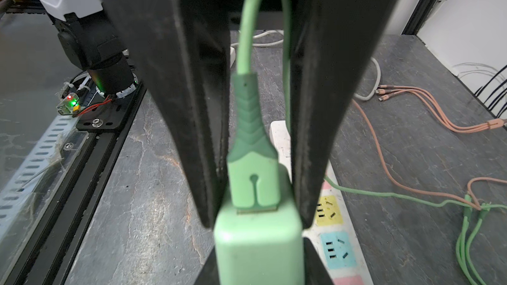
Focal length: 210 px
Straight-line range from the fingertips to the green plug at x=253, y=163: 0.055 m.
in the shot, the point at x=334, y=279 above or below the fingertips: Below.
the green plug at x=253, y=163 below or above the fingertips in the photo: Above.
